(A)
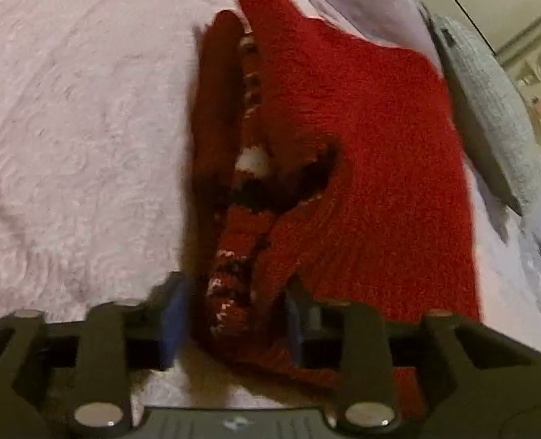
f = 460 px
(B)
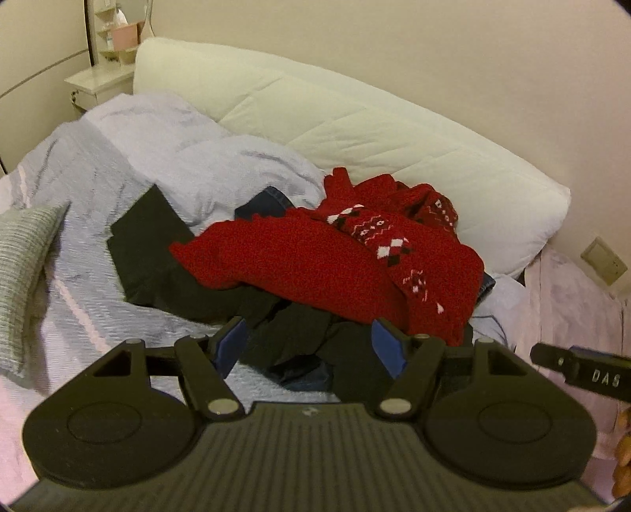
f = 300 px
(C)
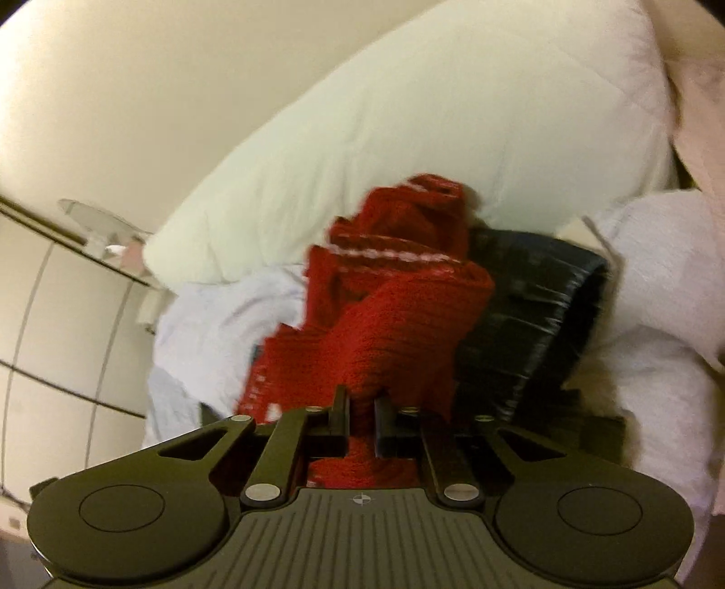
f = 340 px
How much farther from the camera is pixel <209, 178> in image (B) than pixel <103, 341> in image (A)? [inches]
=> 16.9 inches
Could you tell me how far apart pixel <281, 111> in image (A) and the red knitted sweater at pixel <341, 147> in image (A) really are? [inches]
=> 1.1 inches
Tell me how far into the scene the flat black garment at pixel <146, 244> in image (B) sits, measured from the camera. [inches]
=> 18.3 inches
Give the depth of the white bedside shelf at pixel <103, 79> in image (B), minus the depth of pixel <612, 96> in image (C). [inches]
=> 29.4 inches
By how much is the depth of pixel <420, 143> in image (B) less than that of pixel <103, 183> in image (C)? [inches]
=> 11.5 inches
